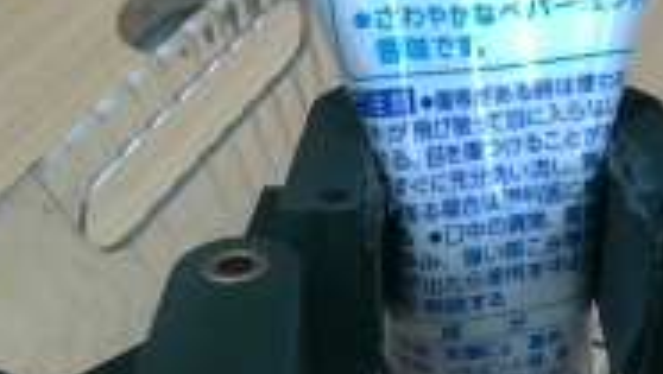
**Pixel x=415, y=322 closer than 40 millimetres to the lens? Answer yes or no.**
No.

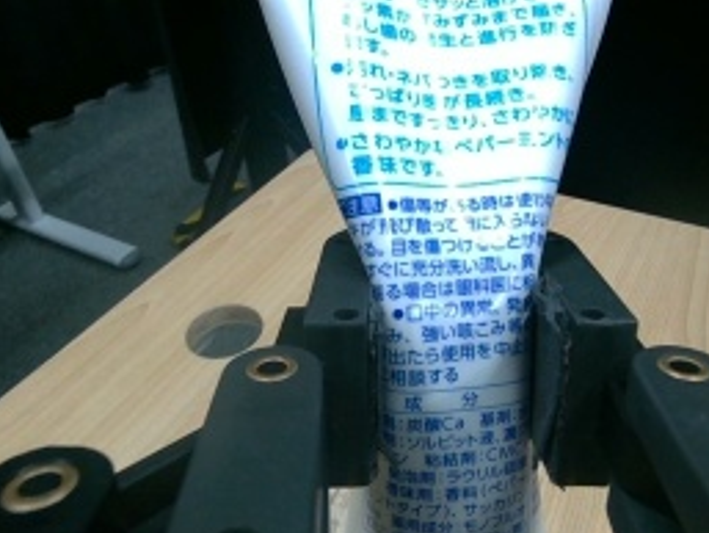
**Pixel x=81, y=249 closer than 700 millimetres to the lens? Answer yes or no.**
No.

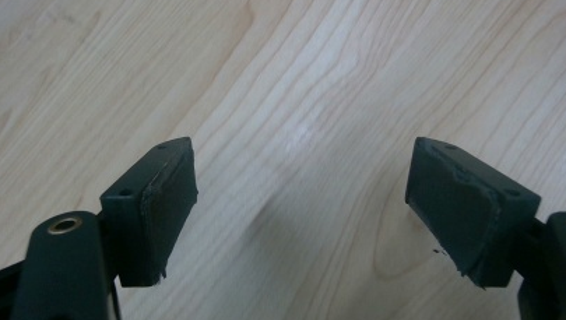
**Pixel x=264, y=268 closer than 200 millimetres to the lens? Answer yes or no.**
Yes.

